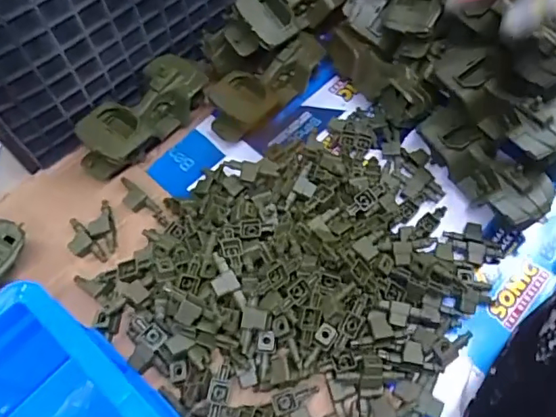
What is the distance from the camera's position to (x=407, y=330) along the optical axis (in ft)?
1.742

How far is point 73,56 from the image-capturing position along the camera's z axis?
1.895 ft

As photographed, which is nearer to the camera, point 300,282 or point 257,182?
point 300,282

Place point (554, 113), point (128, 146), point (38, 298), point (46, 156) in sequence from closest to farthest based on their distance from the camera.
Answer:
point (38, 298) < point (554, 113) < point (128, 146) < point (46, 156)

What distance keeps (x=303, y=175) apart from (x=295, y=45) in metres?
0.183

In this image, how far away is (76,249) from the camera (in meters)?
0.603

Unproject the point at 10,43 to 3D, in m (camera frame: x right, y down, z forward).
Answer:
(-0.261, -0.163, 0.516)

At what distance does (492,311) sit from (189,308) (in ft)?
1.076

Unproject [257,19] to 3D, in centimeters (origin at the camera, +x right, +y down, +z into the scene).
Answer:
(-2.4, -22.9, 60.7)

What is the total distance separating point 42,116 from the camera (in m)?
0.608

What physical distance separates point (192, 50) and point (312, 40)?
16.3 cm

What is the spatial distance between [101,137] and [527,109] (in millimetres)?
476

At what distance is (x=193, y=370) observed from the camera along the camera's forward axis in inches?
21.25

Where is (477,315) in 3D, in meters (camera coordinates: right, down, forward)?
(0.222, 0.118, 0.555)

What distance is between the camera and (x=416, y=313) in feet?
1.761

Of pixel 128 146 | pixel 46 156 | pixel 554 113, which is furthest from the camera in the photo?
pixel 46 156

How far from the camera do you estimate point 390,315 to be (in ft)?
1.746

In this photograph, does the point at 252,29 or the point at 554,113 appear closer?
the point at 554,113

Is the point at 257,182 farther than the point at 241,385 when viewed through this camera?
Yes

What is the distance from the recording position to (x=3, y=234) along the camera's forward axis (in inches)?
22.75

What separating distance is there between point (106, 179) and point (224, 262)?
0.217 m

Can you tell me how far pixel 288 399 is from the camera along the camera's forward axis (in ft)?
1.685

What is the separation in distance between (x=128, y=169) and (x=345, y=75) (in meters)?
0.313
